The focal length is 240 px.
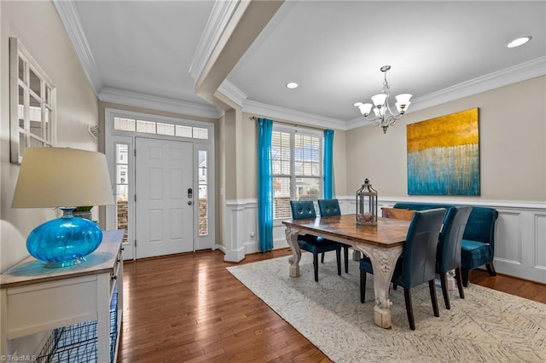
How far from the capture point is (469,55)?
8.92ft

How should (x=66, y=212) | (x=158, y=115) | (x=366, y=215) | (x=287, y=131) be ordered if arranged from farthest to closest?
(x=287, y=131), (x=158, y=115), (x=366, y=215), (x=66, y=212)

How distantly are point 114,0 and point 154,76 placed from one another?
135 cm

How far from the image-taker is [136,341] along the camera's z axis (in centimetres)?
186

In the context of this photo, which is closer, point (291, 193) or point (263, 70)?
point (263, 70)

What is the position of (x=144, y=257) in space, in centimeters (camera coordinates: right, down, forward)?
(-214, 127, 395)

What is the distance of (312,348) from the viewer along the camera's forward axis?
5.78ft

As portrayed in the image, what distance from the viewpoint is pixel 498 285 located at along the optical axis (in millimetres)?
2791

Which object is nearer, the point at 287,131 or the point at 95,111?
the point at 95,111

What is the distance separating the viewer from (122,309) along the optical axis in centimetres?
218

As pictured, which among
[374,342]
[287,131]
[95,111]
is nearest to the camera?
[374,342]

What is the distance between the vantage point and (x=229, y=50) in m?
2.21

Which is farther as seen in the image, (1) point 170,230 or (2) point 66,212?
(1) point 170,230

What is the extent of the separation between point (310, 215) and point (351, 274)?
0.96 m

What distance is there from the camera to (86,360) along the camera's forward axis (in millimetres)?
1658

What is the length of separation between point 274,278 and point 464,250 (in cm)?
229

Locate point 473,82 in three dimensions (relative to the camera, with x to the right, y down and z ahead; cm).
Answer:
(286, -141, 337)

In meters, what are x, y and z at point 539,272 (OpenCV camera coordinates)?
(3.23, 1.10, 2.87)

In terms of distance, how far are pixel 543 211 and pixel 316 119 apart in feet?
11.9

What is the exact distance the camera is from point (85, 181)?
119 centimetres

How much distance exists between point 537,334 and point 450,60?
2.80 metres

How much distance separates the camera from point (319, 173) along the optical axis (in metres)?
5.23

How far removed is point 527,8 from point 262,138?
3.36 meters
